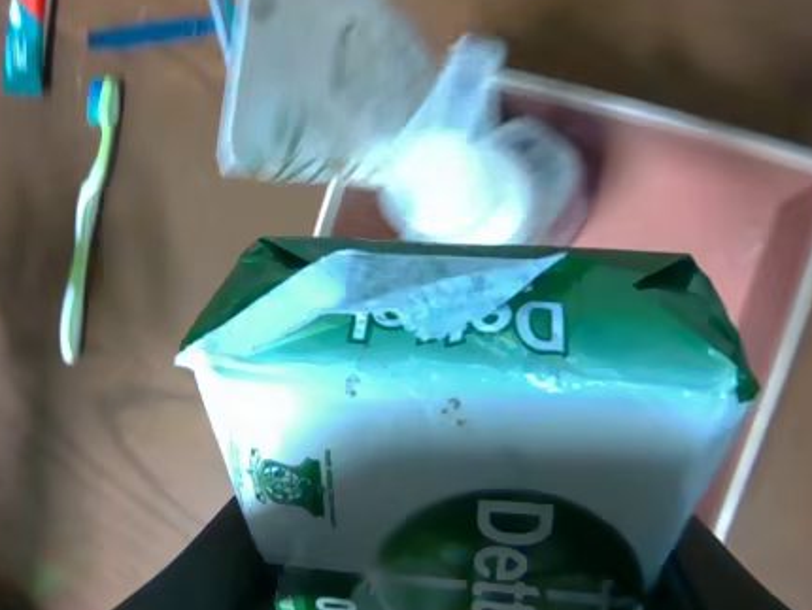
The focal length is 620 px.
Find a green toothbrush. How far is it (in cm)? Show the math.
Pixel: (102, 89)
Opposite edges: (71, 364), (107, 77)
Apparent span = √((107 − 71)² + (364 − 77)²) = 289 px
Real span ≈ 18.8 cm
Distance from the camera = focal length × real span / apparent span = 620 × 18.8 / 289 = 40.3 cm
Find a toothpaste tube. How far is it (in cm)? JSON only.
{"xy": [23, 61], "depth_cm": 40.4}
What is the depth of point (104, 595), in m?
0.395
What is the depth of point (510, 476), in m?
0.065
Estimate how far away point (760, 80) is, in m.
0.307
